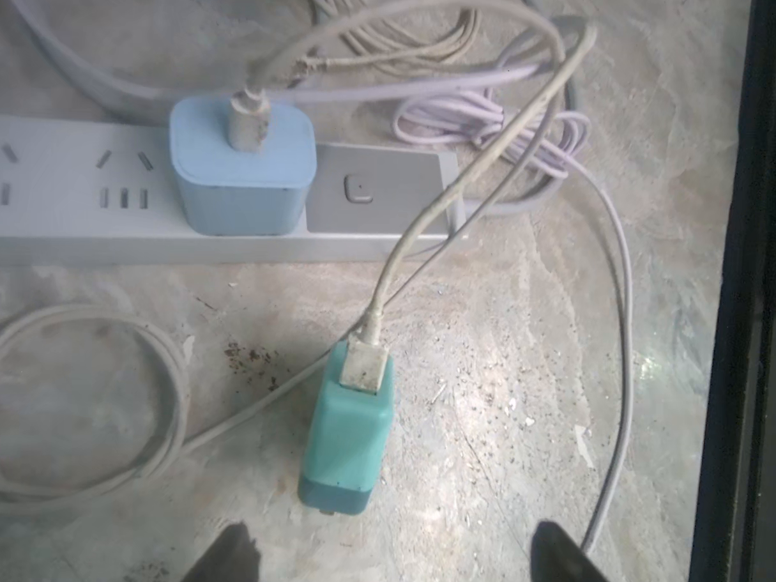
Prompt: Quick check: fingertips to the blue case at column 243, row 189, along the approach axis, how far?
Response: Estimated 0.077 metres.

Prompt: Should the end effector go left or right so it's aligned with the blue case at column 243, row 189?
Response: Pretty sure it's left.

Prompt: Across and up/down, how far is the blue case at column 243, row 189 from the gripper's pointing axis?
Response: It's 0.048 metres left and 0.054 metres up in the gripper's frame.

